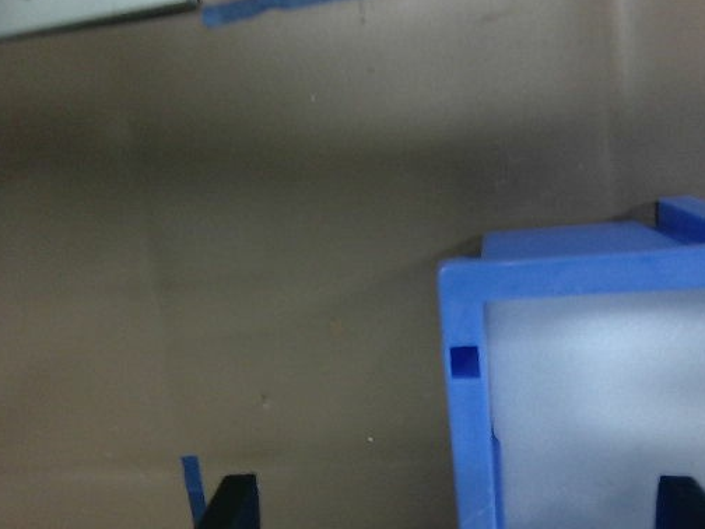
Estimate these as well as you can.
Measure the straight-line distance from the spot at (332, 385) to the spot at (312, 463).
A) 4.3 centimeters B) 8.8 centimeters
A) 4.3 centimeters
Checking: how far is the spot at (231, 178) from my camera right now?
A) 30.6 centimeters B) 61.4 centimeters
A) 30.6 centimeters
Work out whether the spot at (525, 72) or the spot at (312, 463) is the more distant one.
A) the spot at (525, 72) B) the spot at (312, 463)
B) the spot at (312, 463)
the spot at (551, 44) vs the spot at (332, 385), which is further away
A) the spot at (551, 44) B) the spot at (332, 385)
B) the spot at (332, 385)
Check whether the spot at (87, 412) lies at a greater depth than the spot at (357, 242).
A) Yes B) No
A) Yes
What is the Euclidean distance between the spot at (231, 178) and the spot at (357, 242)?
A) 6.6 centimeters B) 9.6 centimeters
A) 6.6 centimeters
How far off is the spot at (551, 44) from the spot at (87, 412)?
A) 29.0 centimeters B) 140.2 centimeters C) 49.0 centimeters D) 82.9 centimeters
A) 29.0 centimeters
